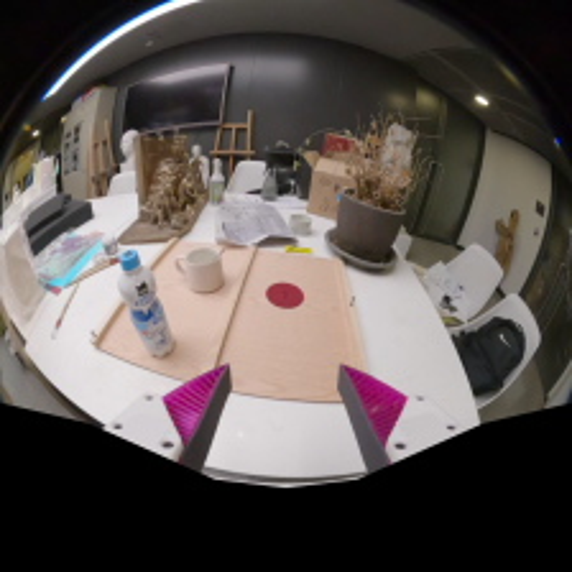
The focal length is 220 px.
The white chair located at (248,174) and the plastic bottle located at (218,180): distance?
1.007 m
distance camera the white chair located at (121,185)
1.496 m
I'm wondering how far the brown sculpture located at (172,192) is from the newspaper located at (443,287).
1.496 m
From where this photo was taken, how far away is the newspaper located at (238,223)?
0.827 m
